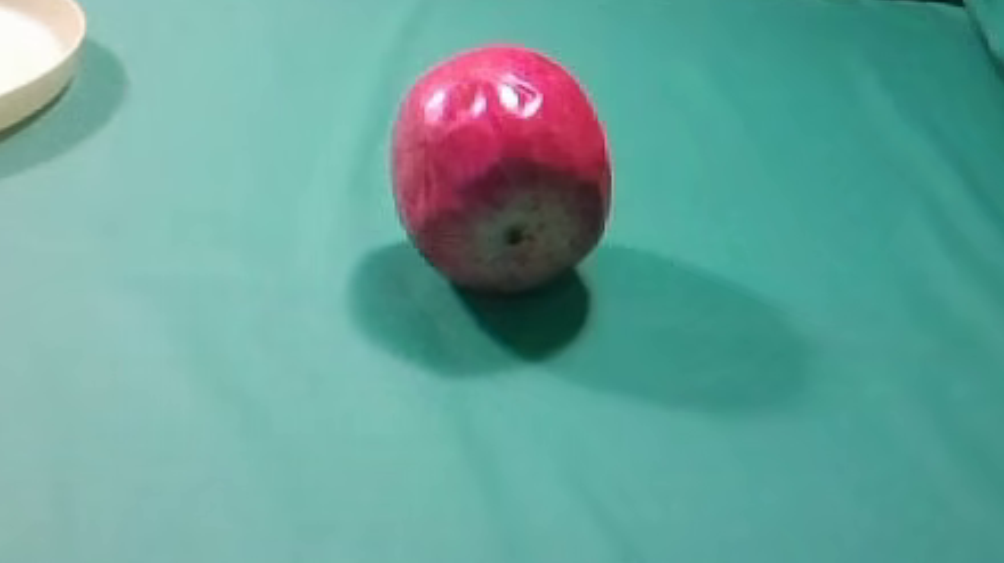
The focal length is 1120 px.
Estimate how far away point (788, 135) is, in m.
0.514
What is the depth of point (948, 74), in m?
0.579
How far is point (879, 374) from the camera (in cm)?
37.9
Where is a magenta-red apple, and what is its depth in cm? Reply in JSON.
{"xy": [503, 165], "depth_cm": 35.5}
